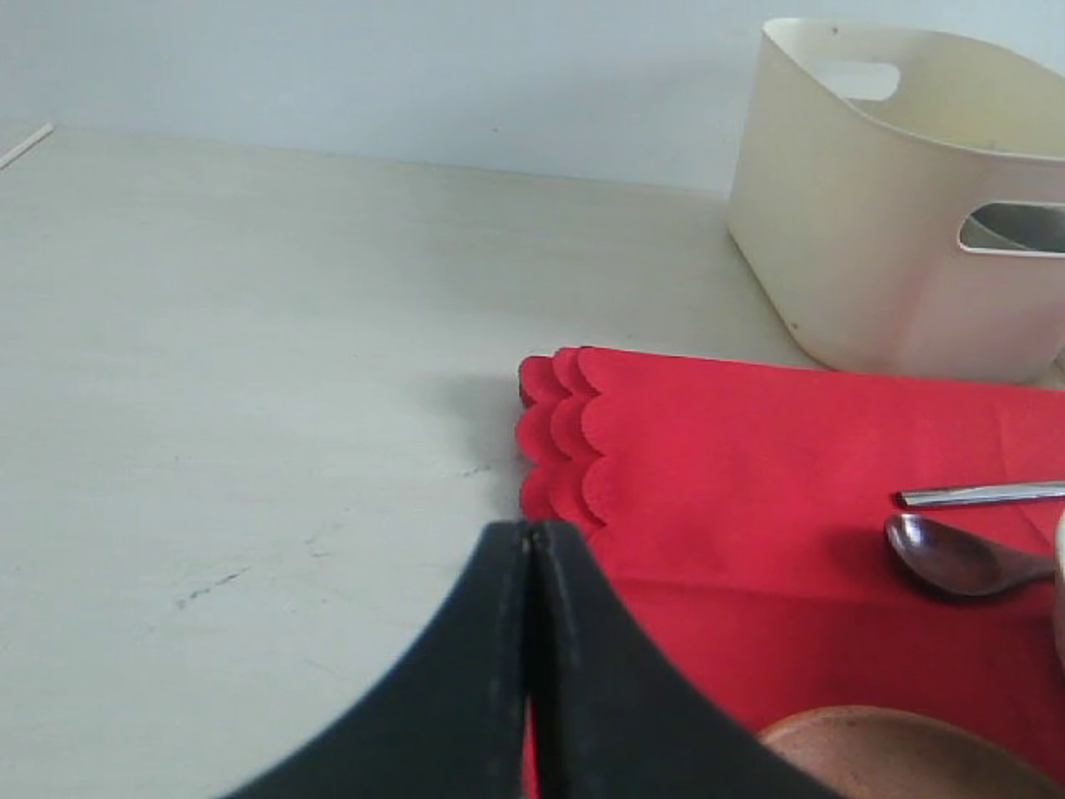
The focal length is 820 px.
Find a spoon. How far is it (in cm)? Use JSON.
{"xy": [962, 565], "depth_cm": 34.8}
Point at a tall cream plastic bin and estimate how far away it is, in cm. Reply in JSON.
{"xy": [856, 192], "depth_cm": 42.5}
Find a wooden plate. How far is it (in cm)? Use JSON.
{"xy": [871, 753], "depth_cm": 27.7}
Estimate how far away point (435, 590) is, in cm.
32.7
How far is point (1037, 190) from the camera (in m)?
0.388
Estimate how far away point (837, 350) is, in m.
0.469
